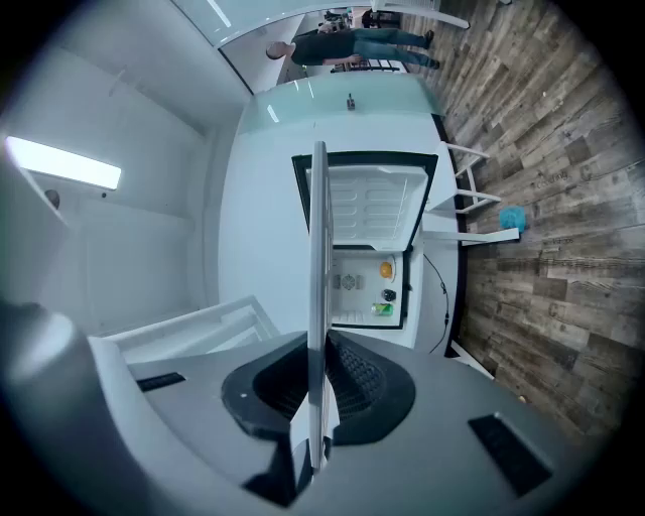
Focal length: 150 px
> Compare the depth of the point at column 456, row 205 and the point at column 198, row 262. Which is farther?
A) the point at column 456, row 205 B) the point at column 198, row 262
B) the point at column 198, row 262
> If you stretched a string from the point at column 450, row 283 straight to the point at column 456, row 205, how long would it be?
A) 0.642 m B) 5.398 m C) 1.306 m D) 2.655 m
A) 0.642 m
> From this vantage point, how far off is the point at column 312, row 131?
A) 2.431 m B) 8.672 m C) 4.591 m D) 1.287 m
D) 1.287 m
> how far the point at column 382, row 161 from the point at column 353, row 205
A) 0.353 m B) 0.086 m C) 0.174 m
C) 0.174 m
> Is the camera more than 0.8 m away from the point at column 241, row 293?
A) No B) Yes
B) Yes
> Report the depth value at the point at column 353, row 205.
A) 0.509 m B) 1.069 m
A) 0.509 m
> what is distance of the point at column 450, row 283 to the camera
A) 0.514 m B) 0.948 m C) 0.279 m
B) 0.948 m
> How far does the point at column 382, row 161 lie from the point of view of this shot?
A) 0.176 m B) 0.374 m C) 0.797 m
B) 0.374 m
